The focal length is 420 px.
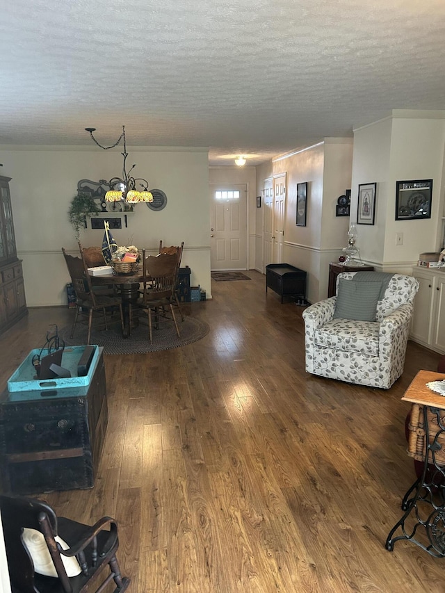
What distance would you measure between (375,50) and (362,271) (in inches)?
97.9

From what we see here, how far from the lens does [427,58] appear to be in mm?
2809

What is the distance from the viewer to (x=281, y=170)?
798 cm

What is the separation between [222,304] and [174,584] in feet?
16.9

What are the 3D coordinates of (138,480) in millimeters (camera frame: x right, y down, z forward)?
(-490, 1077, 2449)

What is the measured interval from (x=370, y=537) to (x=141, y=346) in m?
3.26

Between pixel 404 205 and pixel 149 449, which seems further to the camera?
pixel 404 205

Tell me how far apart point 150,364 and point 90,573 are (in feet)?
9.20

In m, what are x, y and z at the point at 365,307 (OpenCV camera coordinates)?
(1.36, 0.11, 3.98)

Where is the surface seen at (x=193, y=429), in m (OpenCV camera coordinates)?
(-0.21, 0.96, 3.00)

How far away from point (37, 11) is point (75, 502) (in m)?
2.53

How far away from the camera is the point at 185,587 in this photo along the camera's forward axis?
1753 mm

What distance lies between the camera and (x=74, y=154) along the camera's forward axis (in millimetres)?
6484

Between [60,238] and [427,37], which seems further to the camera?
[60,238]

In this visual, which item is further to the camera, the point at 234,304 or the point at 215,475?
the point at 234,304

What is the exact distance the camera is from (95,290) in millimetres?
5797

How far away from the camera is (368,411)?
322cm

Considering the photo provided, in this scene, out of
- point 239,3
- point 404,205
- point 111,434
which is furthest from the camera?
point 404,205

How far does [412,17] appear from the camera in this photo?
2219 mm

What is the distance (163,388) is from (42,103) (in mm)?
2857

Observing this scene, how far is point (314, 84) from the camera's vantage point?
3.34 meters

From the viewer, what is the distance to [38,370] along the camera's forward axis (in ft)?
7.86

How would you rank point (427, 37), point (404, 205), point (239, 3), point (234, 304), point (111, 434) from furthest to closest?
1. point (234, 304)
2. point (404, 205)
3. point (111, 434)
4. point (427, 37)
5. point (239, 3)
